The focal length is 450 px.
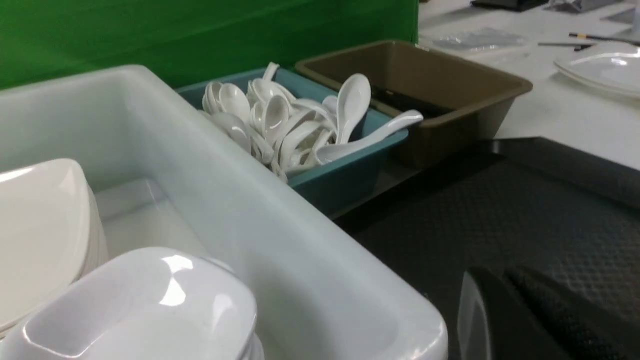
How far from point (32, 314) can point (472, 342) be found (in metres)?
0.257

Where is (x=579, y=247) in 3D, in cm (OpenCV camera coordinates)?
(27.2, 6.6, 48.1)

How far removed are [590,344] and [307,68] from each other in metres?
0.679

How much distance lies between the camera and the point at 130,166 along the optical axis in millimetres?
597

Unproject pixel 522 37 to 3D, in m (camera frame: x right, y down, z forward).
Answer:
(0.508, -0.376, 1.153)

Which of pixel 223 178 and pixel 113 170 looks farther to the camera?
pixel 113 170

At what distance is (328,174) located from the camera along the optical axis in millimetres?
458

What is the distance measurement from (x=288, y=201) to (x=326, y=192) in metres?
0.178

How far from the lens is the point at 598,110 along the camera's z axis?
765mm

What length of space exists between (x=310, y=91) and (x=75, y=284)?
44.0cm

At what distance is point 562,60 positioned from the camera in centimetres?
92.9

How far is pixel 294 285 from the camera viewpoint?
32.5cm

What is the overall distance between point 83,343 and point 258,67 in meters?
0.532

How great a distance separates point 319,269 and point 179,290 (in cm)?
9.3

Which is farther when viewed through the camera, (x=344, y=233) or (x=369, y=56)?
(x=369, y=56)

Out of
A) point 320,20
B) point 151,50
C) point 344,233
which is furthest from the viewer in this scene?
point 320,20

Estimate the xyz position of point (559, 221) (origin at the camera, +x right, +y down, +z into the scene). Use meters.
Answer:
(0.271, 0.041, 0.519)

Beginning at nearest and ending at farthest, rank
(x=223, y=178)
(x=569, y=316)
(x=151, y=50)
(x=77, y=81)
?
(x=569, y=316), (x=223, y=178), (x=77, y=81), (x=151, y=50)

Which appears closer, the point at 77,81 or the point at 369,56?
the point at 77,81

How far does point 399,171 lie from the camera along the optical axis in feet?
2.018

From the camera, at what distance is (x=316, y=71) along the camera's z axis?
0.756m

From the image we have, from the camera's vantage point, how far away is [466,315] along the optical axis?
0.115m

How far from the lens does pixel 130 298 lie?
0.291m
